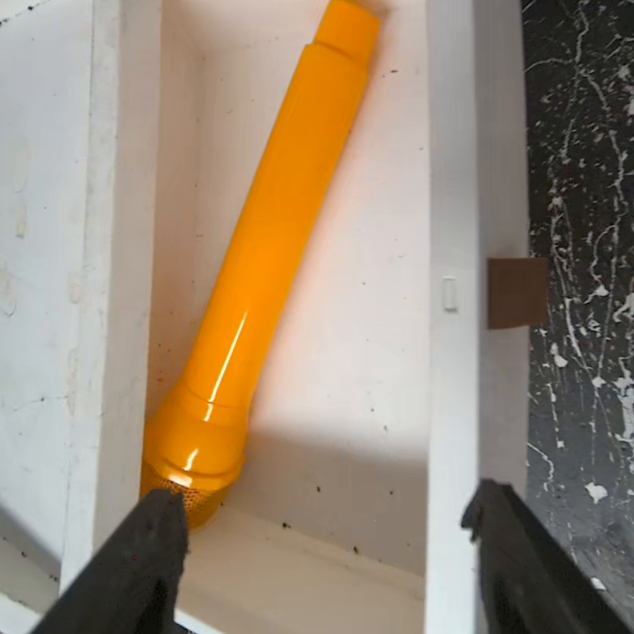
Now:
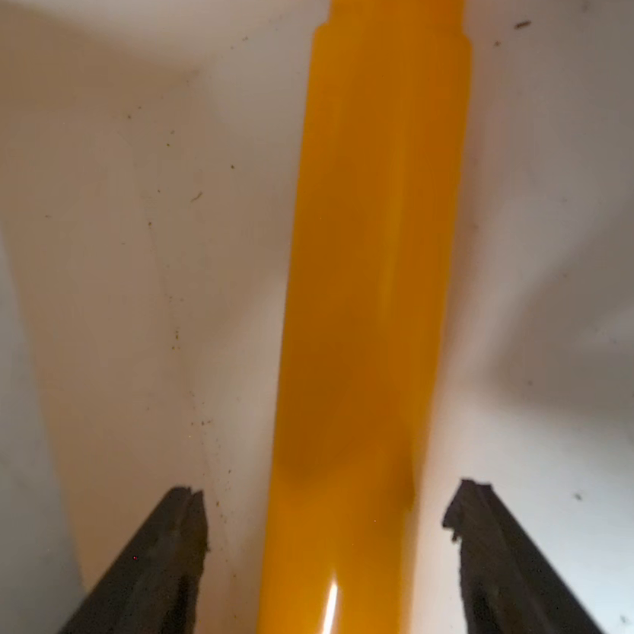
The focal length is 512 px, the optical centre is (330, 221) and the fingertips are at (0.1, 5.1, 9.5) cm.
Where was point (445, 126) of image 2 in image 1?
[342, 103]
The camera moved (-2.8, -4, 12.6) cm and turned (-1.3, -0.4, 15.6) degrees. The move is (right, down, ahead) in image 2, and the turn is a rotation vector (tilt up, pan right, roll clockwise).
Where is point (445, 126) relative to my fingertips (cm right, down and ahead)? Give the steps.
Same point in image 1: (342, 103)
Lens distortion: small
With the camera's turn undone = (342, 103) rotated by (1.3, 0.4, -15.6) degrees = (312, 91)
Shift in x = 312 - 445 = -133 px
Pixels from centre = 312 - 330 = -18 px
Depth = (focal length × move right - pixels from centre × move ahead) / shift = (512 × (-2.8) - (-18) × 12.6) / (-133) = (-1433.6 - (-226.8)) / (-133) = -1206.8 / (-133) = 9.1 cm
Right of the camera = (x - centre x) × depth / focal length = (445 - 330) × 9.1 / 512 = 2.0 cm
Down from the camera = (y - centre y) × depth / focal length = (126 - 221) × 9.1 / 512 = -1.7 cm
From the fingertips = (right, down, depth) - fingertips = (2.0, -1.7, 9.1) - (0.1, 5.1, 9.5) = (1.9, -6.8, -0.4) cm
Would closing now pinch that exact spot? no
